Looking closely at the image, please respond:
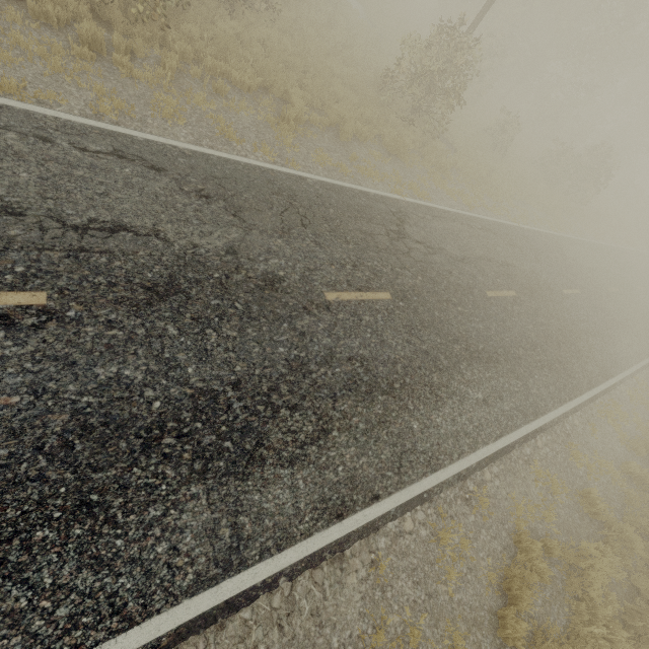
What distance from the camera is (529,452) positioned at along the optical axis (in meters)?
7.45

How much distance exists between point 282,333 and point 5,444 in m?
3.39

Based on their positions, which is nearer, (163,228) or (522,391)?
(163,228)

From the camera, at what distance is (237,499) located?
393cm

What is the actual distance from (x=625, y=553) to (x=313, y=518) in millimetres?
7860

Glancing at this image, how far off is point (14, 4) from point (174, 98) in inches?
120

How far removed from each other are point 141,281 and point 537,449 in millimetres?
8926

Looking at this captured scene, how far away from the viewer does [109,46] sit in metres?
7.02

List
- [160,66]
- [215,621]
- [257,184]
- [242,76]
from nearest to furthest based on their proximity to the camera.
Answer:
[215,621], [257,184], [160,66], [242,76]

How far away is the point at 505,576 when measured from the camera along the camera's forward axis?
550 centimetres

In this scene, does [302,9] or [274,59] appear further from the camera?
[302,9]

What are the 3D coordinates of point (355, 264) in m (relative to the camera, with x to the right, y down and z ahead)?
(0.68, -1.33, 7.15)

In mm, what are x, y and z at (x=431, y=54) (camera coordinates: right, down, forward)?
(4103, -10365, 12445)

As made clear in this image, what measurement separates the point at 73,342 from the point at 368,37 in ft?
70.9

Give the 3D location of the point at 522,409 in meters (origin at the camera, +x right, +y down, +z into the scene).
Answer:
(4.79, 2.05, 7.84)

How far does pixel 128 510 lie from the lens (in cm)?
337

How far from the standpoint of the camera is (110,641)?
2.93 meters

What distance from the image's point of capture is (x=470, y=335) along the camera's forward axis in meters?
8.08

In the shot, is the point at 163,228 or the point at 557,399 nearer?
the point at 163,228

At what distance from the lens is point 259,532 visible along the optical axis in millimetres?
3895

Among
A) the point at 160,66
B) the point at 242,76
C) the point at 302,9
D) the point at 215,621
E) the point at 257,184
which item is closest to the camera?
the point at 215,621

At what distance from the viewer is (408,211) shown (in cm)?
980
